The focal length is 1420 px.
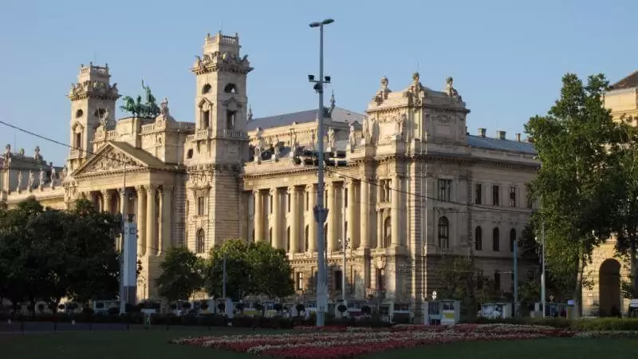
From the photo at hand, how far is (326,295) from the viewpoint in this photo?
77.9m

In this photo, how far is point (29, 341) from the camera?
65.8 metres

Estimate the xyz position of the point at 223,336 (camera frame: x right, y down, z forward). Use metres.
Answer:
(-4.49, 7.38, 67.00)

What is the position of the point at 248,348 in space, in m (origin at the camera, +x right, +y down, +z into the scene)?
(-2.85, 6.82, 57.53)

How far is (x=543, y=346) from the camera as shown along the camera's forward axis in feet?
184

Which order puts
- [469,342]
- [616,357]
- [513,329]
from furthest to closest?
[513,329], [469,342], [616,357]

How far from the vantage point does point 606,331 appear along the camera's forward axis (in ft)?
219

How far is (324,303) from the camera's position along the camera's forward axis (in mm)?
77562

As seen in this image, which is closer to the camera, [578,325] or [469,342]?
[469,342]

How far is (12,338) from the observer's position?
227ft

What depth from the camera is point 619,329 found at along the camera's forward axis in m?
72.1

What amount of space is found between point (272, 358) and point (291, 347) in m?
2.71

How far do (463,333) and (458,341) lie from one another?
176 inches

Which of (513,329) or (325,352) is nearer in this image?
(325,352)

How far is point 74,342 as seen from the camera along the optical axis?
211 ft

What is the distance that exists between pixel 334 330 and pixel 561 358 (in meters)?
22.9

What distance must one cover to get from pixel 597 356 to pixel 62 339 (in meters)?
27.1

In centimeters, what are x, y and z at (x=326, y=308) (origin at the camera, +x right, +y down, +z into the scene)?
(42, 710, 7844)

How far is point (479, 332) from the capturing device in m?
66.6

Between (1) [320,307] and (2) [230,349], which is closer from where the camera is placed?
(2) [230,349]

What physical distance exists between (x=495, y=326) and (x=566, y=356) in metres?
24.6

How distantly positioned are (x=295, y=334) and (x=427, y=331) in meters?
6.84

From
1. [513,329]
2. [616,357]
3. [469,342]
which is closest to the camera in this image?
[616,357]
